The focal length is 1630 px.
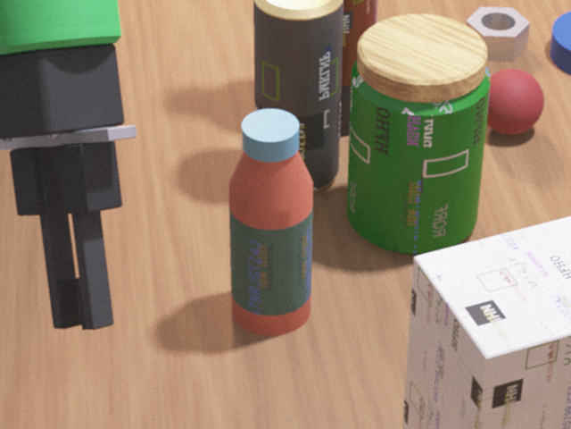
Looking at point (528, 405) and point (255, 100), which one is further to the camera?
point (255, 100)

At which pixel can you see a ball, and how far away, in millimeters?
(514, 101), 1040 millimeters

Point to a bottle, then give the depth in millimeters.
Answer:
(270, 227), 867 millimeters

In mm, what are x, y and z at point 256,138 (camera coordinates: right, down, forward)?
(-15, -39, 844)

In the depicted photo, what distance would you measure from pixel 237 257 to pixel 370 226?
107 millimetres

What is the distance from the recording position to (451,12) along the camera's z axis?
1190 millimetres

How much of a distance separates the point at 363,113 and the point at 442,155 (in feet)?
0.167

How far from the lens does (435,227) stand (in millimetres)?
953

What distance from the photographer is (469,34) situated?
0.931 metres

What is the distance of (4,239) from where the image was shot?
98.3cm

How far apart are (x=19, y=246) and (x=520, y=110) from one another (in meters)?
0.328

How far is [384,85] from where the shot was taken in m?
0.903

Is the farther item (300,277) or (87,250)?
(300,277)

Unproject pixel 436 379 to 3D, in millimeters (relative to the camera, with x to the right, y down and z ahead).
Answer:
(68, 74, 736)

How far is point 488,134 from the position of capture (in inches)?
42.11

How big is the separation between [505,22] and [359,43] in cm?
25.9

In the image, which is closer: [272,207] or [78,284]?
[78,284]

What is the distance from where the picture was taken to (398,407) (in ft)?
2.858

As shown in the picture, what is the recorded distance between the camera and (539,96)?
1048 mm
